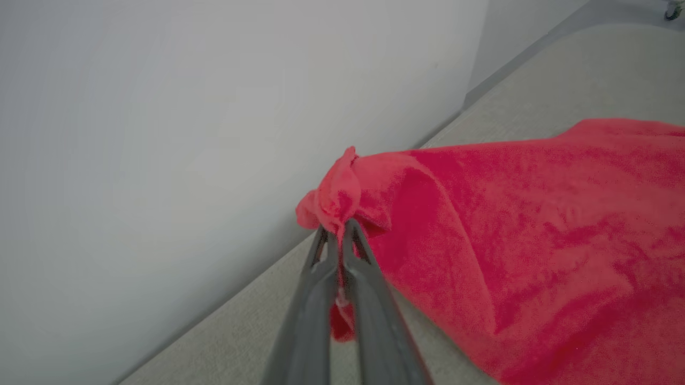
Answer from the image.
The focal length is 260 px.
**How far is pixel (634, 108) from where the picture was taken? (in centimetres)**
26.1 centimeters

